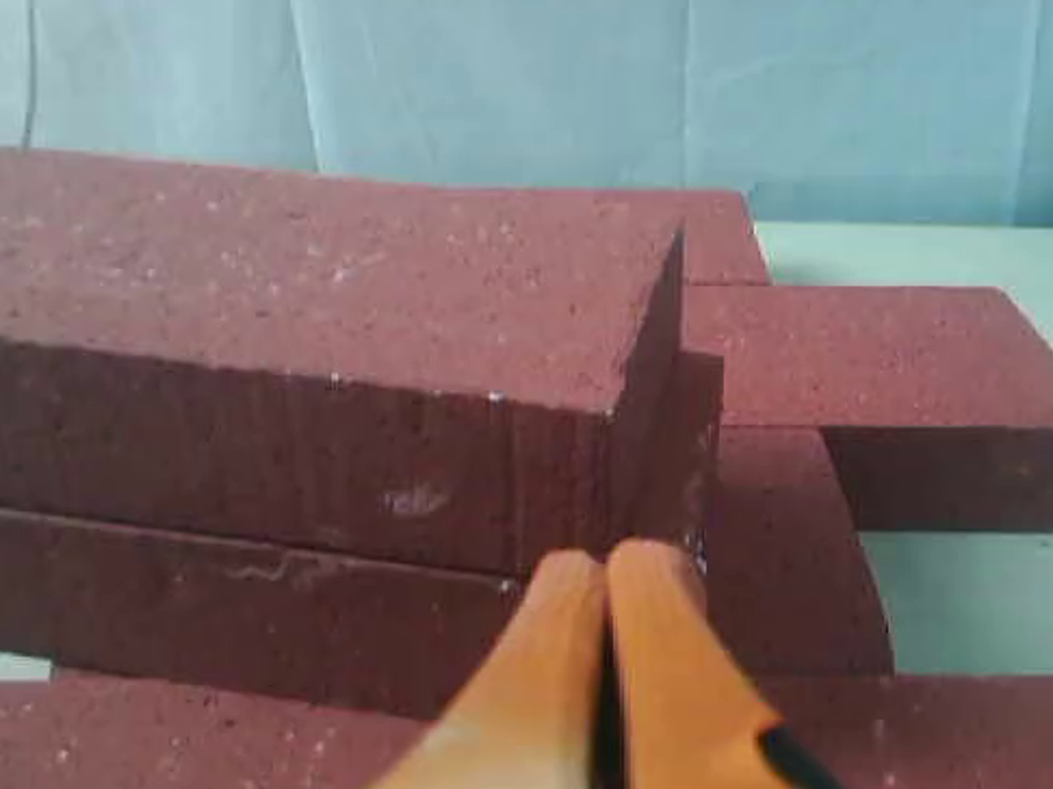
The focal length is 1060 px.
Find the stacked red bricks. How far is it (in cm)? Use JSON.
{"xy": [187, 597], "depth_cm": 27.4}
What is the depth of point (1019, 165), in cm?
66.8
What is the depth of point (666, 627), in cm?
9.5
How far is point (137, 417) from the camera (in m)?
0.248
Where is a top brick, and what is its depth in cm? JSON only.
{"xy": [295, 272], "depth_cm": 27.7}
